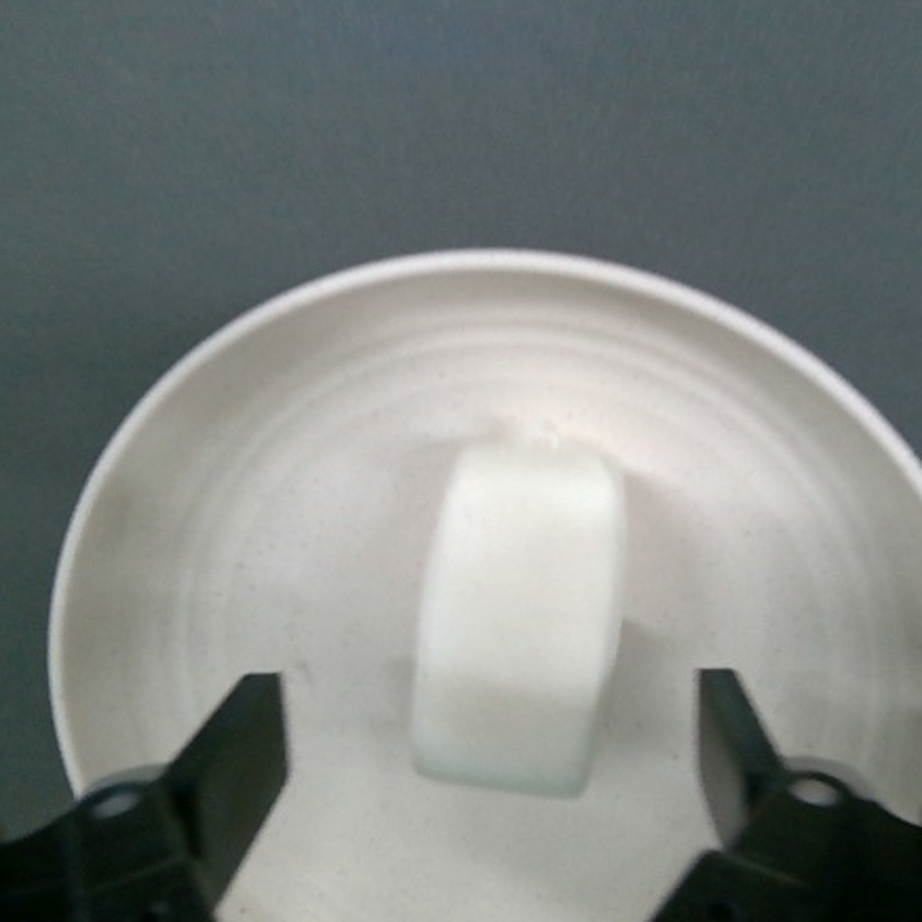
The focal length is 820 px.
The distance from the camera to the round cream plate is 17 cm.
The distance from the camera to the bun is 16 cm.
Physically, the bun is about 7 cm in length.
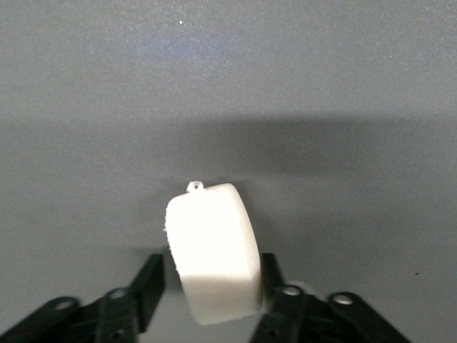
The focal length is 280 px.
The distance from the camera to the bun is 13 cm.
